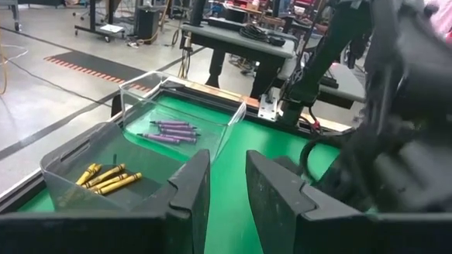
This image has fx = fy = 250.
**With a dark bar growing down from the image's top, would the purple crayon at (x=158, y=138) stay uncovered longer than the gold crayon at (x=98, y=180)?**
no

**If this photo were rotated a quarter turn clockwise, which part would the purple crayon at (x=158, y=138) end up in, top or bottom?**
top

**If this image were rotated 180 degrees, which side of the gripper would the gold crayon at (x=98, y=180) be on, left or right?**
right

